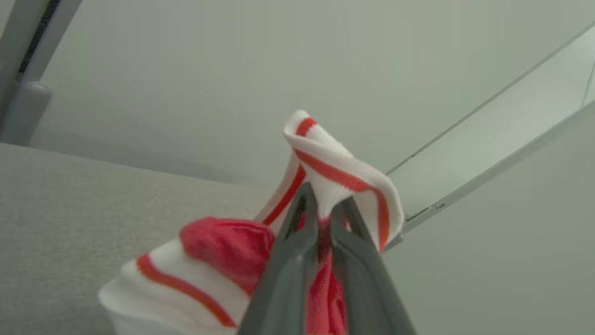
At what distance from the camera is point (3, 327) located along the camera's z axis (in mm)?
218

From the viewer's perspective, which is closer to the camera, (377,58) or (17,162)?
(17,162)

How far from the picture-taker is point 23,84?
0.511 meters

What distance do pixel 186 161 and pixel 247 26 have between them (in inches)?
13.24

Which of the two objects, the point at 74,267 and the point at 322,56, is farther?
the point at 322,56

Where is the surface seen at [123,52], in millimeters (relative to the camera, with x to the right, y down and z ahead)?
(-285, -190, 531)

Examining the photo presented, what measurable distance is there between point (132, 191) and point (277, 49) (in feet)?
1.286

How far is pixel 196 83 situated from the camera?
626 millimetres

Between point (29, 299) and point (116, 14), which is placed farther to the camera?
point (116, 14)

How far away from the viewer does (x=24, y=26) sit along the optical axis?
0.449 m

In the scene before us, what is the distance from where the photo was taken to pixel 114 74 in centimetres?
55.6

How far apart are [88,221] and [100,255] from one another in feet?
0.126

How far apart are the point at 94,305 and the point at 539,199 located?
900mm

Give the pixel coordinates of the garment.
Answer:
(336, 171)

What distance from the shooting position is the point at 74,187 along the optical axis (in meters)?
0.337

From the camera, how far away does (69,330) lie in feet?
0.807

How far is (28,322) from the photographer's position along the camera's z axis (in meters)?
0.231

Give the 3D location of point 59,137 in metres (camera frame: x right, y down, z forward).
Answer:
(-0.446, -0.056, 0.612)
